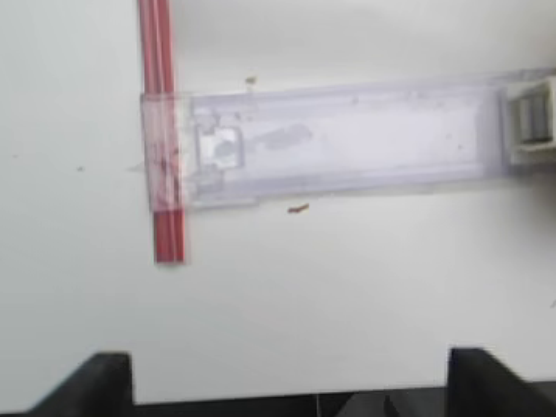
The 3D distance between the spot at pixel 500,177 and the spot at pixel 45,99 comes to 156 mm.
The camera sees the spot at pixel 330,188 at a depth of 259 mm.
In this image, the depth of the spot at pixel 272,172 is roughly 259 mm.
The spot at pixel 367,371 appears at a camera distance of 260 mm.
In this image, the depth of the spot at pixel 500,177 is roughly 258 mm.
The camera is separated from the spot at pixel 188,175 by 259 mm.
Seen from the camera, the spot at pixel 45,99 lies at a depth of 260 mm.
